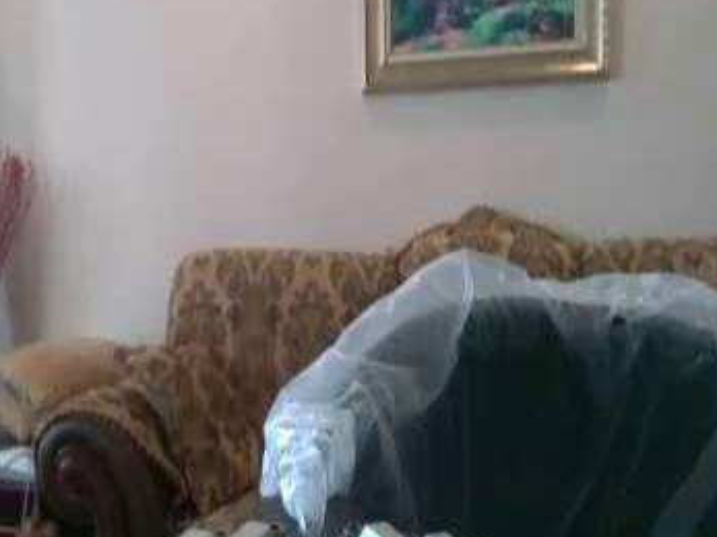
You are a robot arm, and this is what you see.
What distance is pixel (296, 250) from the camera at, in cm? About 218.9 cm
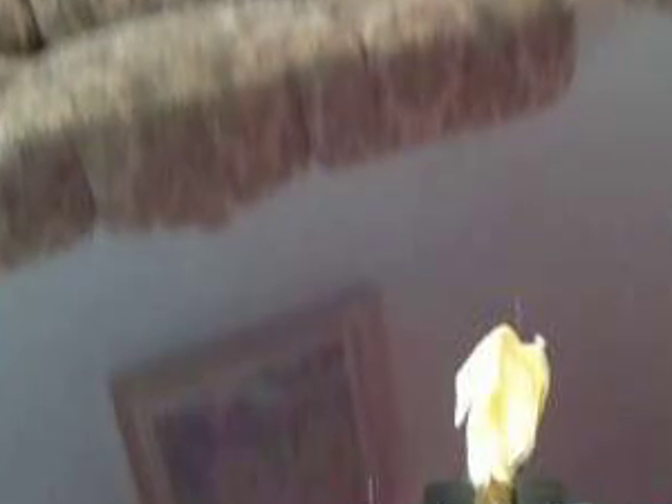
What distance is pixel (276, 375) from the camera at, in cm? About 34.7 cm
